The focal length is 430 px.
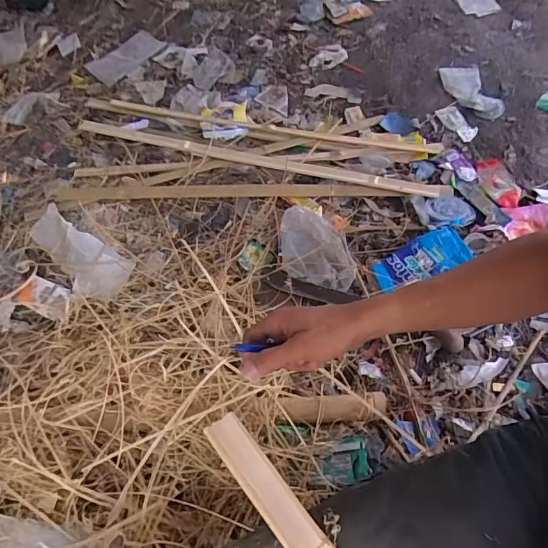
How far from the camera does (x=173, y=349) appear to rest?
0.71m

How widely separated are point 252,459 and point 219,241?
60.0 cm

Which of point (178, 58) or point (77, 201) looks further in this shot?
point (178, 58)

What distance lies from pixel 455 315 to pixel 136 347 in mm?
493

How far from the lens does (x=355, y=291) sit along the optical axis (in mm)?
853

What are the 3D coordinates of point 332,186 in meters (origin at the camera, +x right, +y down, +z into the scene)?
(0.138, -0.197, 0.983)

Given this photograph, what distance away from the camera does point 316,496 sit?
0.62 m

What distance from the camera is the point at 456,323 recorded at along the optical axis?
0.45 m

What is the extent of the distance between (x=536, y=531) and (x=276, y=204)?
78.3 centimetres

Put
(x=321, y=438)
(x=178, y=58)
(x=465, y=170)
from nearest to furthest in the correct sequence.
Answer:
1. (x=321, y=438)
2. (x=465, y=170)
3. (x=178, y=58)

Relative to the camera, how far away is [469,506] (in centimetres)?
37.3

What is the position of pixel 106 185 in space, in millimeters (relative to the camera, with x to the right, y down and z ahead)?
(-388, -207, 1079)

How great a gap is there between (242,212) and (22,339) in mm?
492

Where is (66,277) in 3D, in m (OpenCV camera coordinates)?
(-0.404, 0.010, 0.904)

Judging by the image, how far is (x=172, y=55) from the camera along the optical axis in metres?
1.35

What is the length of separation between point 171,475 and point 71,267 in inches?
19.69

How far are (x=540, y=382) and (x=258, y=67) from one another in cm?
110.0

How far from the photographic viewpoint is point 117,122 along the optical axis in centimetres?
120.2

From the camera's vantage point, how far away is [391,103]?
44.89 inches

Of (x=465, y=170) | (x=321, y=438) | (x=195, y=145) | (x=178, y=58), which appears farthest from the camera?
(x=178, y=58)

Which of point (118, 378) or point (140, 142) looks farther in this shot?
point (140, 142)

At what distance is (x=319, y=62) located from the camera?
4.131ft

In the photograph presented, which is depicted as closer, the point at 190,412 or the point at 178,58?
the point at 190,412
